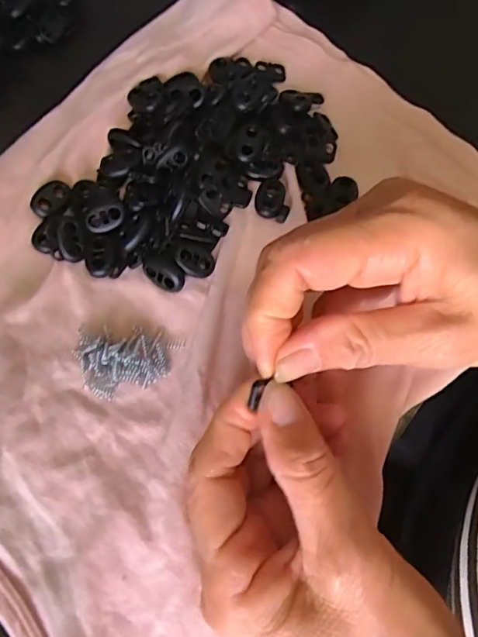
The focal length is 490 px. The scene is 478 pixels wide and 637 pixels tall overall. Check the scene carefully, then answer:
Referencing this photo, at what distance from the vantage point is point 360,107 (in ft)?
0.890

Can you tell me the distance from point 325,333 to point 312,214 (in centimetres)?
9.6

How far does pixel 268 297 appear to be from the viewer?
0.162 metres

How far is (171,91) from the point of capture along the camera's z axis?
0.257m

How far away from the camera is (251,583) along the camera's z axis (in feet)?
0.511

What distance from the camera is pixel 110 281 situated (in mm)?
242

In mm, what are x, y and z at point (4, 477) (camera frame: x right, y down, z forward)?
(-102, 69, 211)

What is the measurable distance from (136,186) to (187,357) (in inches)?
3.47

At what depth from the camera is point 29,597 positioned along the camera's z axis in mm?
199

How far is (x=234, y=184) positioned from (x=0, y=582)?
0.207m

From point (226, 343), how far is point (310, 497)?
0.092 metres

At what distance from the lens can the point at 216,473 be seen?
0.557ft

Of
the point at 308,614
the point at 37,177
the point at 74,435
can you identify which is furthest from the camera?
the point at 37,177

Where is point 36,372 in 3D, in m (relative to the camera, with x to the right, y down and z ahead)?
(-0.093, 0.025, 0.226)

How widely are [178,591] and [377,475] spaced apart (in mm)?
94

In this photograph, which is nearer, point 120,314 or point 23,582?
point 23,582

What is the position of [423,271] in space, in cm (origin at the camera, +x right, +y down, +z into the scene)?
(5.8, -1.5, 15.5)

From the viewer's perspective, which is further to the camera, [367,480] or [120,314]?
[120,314]

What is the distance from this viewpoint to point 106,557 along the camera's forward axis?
0.198 meters

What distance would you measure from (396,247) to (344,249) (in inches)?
0.62

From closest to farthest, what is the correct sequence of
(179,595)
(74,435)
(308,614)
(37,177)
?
(308,614) → (179,595) → (74,435) → (37,177)

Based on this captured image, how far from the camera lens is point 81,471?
0.214 metres

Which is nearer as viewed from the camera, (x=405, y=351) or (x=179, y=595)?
(x=405, y=351)
